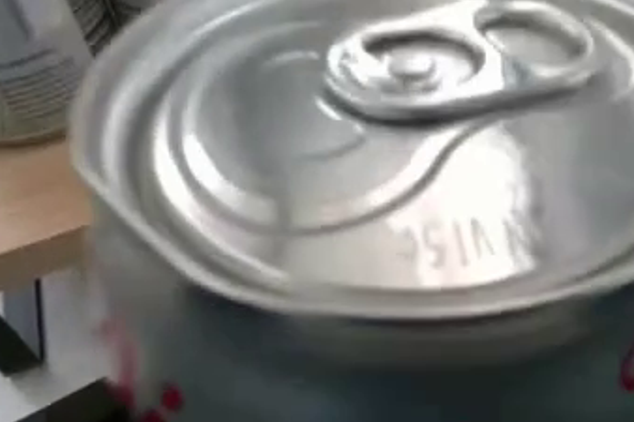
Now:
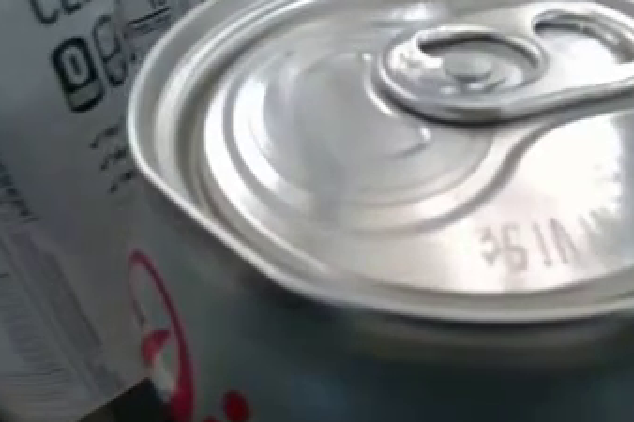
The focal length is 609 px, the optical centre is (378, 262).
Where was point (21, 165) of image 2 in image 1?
out of view
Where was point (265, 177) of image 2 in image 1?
moved
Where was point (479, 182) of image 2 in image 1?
moved
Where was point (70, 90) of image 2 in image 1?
out of view
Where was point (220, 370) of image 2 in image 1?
on the gripper
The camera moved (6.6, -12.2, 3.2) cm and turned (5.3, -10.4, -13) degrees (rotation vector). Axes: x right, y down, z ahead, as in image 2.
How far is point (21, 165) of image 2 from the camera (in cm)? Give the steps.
Same point in image 1: out of view, so can't triangulate
Depth by eye ≈ 9.2 cm
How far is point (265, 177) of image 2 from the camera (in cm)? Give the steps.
Same point in image 1: it moved, so can't triangulate
Depth by eye ≈ 7.1 cm
